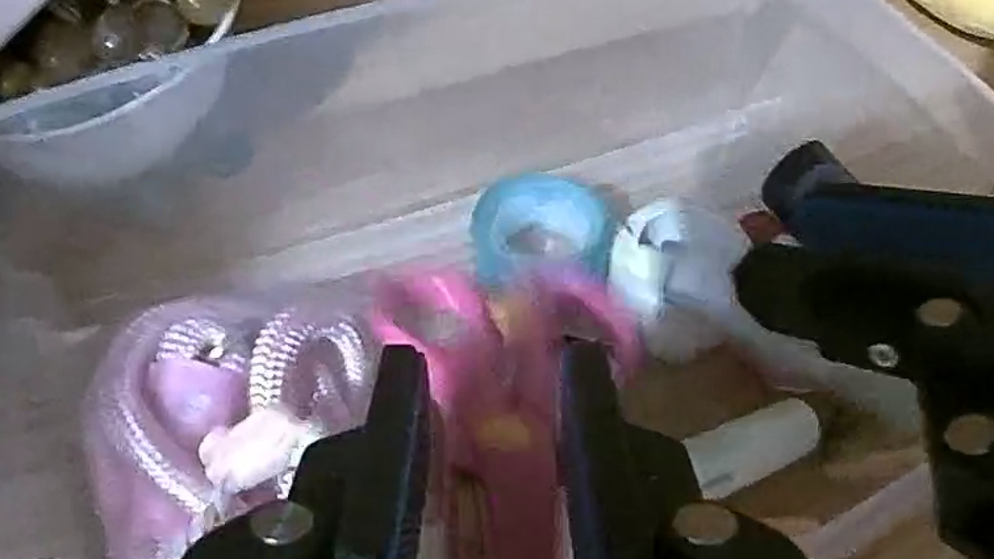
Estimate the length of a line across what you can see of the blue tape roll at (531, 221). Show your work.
Physical size ≈ 3.9 cm
Edge pixels: (471, 236), (614, 220)
Size in pixels = √((614 − 471)² + (236 − 220)²) = 144 px
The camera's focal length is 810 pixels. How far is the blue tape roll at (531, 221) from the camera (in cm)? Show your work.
Depth = focal length × physical size / size in pixels = 810 × 3.9 / 144 = 21.9 cm
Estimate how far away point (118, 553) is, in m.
0.15
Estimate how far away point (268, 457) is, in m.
0.15
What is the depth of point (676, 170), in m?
0.26
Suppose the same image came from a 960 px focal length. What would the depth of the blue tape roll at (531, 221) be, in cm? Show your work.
Depth = focal length × physical size / size in pixels = 960 × 3.9 / 144 = 26.0 cm
